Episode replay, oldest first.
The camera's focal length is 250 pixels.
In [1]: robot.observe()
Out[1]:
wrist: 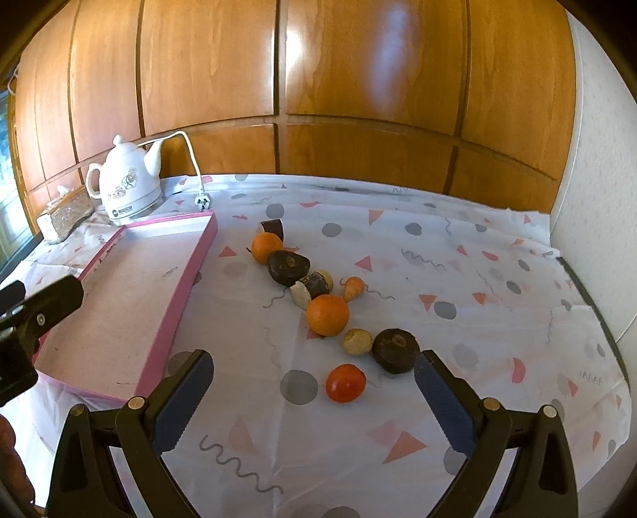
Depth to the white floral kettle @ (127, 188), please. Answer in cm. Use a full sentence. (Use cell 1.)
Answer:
The distance from the camera to the white floral kettle @ (127, 188) is 37.3 cm.
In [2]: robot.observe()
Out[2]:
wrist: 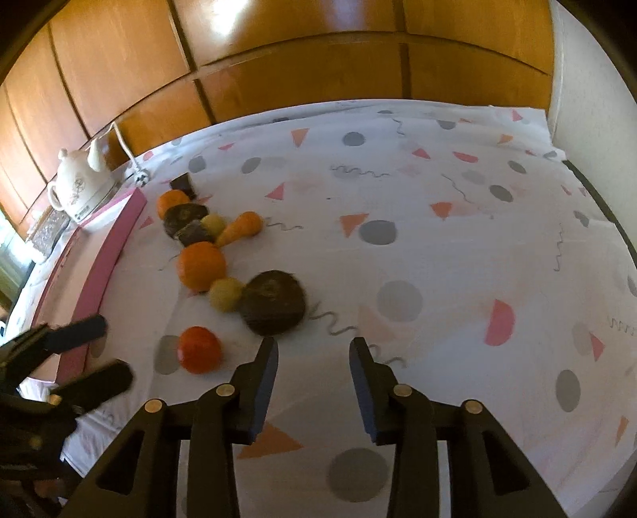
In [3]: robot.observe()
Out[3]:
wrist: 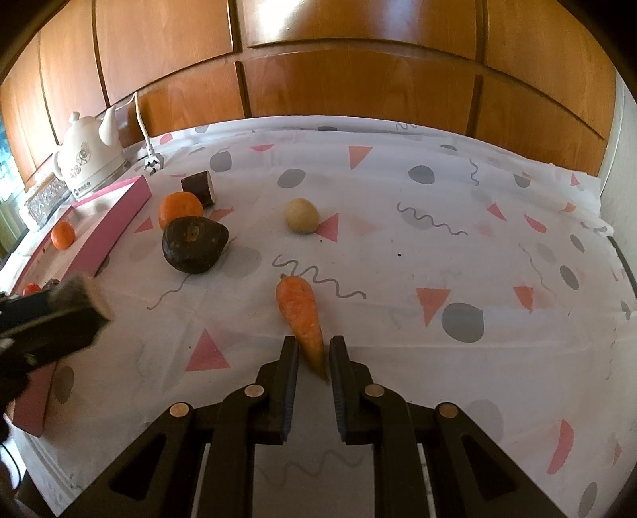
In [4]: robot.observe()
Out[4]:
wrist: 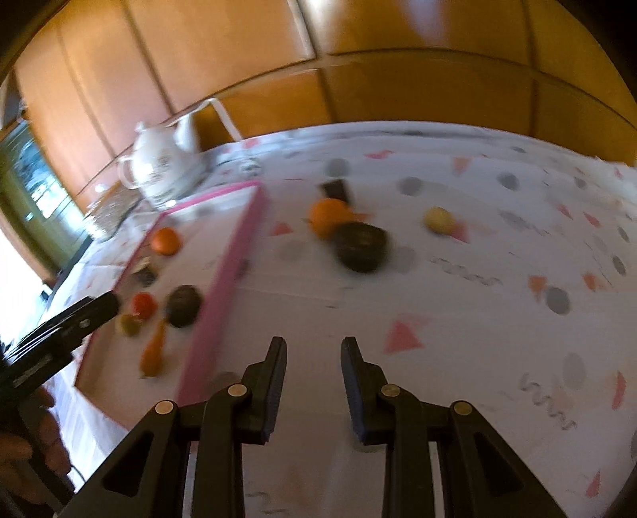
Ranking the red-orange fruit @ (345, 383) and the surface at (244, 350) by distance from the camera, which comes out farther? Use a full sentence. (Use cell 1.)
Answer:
Given the red-orange fruit @ (345, 383) and the surface at (244, 350), the farther one from the lens is the surface at (244, 350).
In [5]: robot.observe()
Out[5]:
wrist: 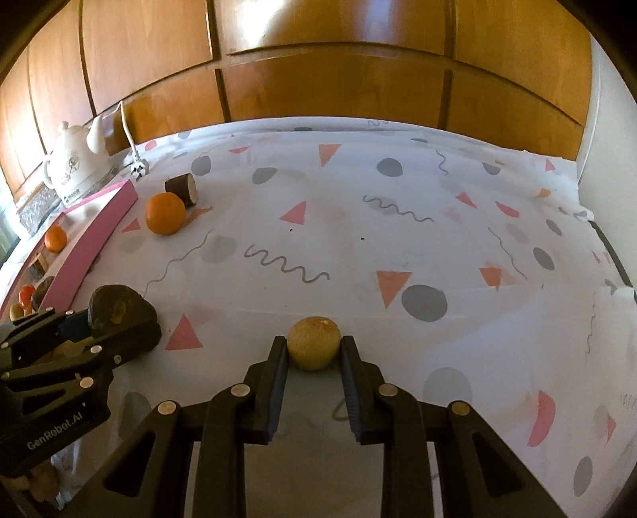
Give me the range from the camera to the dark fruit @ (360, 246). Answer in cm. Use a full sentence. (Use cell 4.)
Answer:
Seen from the camera, the dark fruit @ (360, 246) lies at a depth of 19.0 cm.
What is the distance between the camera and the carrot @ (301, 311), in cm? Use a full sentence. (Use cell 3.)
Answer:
The carrot @ (301, 311) is at a depth of 12.4 cm.
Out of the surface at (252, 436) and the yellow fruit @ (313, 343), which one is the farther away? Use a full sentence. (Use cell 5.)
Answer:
Of the pair the surface at (252, 436) and the yellow fruit @ (313, 343), the one farther out is the yellow fruit @ (313, 343).
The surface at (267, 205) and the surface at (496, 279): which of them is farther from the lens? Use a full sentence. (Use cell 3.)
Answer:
Between the surface at (267, 205) and the surface at (496, 279), the more distant from the lens is the surface at (267, 205).
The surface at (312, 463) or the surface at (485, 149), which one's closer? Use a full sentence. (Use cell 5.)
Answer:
Looking at the surface at (485, 149) and the surface at (312, 463), what sits nearer the lens is the surface at (312, 463).
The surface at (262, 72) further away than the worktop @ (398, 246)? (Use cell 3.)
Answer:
Yep.
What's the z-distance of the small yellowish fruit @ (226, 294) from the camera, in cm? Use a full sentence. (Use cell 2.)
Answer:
Looking through the camera, the small yellowish fruit @ (226, 294) is about 15.3 cm away.
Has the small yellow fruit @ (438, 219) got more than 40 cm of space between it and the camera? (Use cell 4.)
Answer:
Nope.
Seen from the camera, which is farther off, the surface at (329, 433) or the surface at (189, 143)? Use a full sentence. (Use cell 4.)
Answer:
Out of the surface at (329, 433) and the surface at (189, 143), the one further from the camera is the surface at (189, 143).
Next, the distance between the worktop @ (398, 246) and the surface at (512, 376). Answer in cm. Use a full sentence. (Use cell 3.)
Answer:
In the real scene, the worktop @ (398, 246) and the surface at (512, 376) are separated by 11.9 cm, point to point.
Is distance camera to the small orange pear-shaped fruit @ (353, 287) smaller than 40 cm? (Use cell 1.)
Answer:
Yep.
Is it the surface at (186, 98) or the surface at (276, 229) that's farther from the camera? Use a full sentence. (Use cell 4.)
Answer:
For the surface at (186, 98) versus the surface at (276, 229), the deeper object is the surface at (186, 98).
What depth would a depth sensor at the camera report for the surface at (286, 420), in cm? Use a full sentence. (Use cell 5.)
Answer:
From where the picture was taken, the surface at (286, 420) is about 10.0 cm away.
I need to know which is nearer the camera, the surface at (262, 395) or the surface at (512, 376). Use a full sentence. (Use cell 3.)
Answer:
Comparing the surface at (262, 395) and the surface at (512, 376), the smaller distance from the camera belongs to the surface at (262, 395).
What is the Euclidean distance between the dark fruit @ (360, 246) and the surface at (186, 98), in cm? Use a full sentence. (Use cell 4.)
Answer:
In the real scene, the dark fruit @ (360, 246) and the surface at (186, 98) are separated by 54.3 cm, point to point.
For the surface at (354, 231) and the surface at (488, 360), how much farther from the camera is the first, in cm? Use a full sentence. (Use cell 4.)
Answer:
From the camera, the surface at (354, 231) is more distant than the surface at (488, 360) by 7.1 cm.
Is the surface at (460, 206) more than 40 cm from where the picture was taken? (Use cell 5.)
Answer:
Nope.
